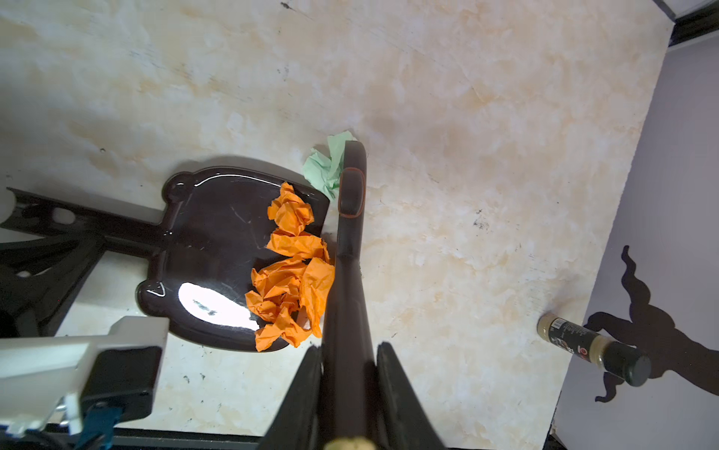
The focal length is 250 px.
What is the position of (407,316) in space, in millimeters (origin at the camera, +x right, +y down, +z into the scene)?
(74, 120, 317)

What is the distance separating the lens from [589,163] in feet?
1.269

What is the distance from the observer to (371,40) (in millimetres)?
273

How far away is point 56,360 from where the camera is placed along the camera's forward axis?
0.442 feet

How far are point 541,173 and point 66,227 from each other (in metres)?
0.535

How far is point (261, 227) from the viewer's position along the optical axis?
9.99 inches

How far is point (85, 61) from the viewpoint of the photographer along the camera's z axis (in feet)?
0.680

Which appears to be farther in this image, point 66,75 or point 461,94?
point 461,94

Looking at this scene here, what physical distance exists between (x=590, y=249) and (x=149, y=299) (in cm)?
59.7

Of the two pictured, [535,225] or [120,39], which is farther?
[535,225]

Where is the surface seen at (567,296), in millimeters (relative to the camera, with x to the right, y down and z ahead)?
(347, 123, 399)

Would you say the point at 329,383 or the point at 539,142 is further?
the point at 539,142

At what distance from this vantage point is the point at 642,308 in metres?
0.411

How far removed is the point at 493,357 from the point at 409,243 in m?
0.218

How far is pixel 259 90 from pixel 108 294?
0.223 meters

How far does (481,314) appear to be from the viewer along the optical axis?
13.83 inches

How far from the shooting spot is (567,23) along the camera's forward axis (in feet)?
1.150
